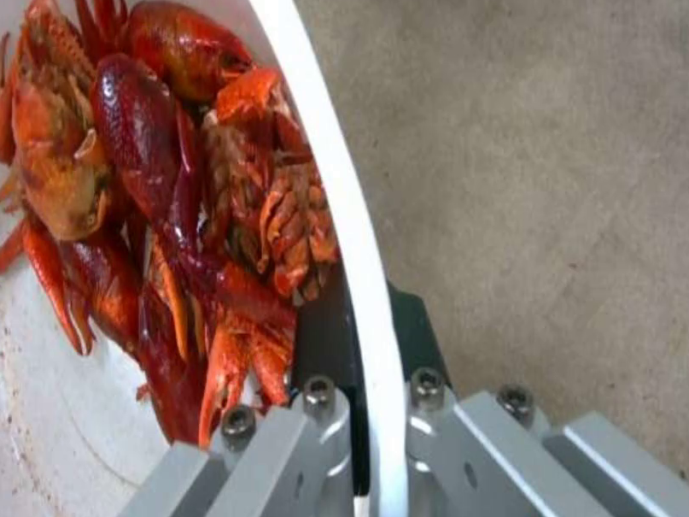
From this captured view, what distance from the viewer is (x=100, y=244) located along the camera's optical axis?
178mm

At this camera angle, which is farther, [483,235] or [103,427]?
[483,235]

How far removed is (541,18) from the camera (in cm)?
62.9

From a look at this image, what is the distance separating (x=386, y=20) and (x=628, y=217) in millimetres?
427

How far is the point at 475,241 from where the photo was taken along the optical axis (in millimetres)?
690

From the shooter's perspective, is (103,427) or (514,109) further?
(514,109)

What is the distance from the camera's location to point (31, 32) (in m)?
0.166

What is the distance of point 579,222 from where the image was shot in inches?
25.55

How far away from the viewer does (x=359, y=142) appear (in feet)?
2.349

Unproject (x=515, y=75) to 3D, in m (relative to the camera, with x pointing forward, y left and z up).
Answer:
(0.646, -0.258, 0.207)

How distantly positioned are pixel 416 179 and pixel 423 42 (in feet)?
0.536

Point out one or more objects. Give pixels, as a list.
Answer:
- shrimp (166, 202)

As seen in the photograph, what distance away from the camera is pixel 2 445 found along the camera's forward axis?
0.195 metres

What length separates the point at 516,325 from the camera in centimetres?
68.7

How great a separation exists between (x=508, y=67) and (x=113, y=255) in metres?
0.624

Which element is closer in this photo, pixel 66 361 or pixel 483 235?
pixel 66 361

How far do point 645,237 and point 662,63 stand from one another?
0.595 feet

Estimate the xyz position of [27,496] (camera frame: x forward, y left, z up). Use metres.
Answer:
(0.193, 0.154, -0.087)
